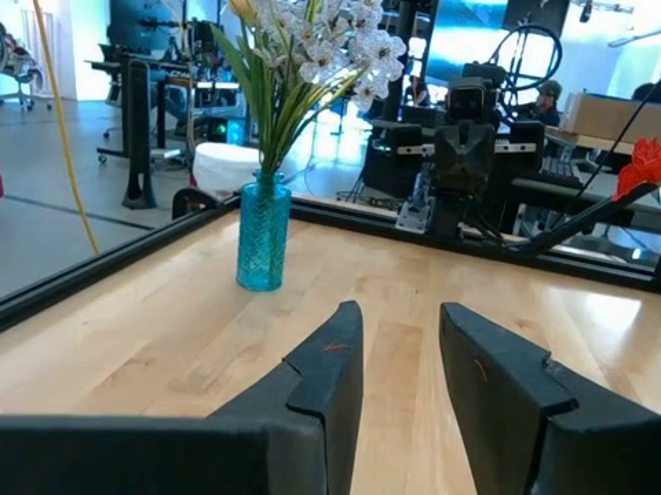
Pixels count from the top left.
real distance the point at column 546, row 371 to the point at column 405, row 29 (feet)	4.4
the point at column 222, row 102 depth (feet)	17.4
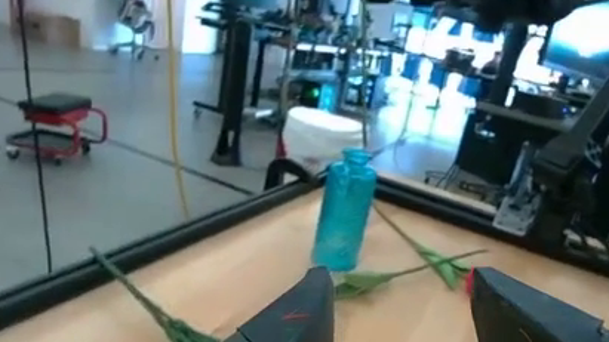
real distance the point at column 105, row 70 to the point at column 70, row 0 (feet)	2.9
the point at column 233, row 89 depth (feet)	12.6
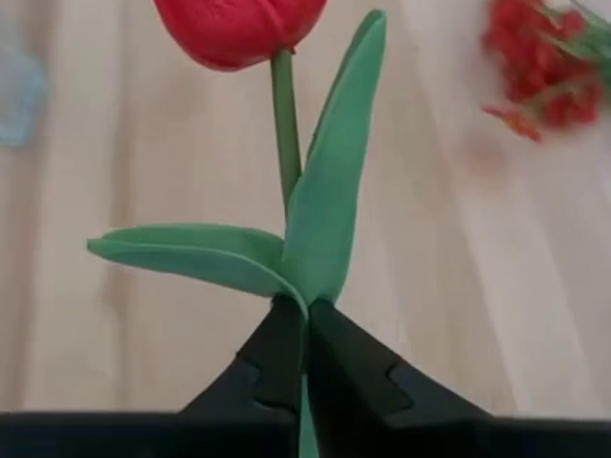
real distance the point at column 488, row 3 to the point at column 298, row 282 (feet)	1.1
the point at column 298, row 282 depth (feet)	0.4
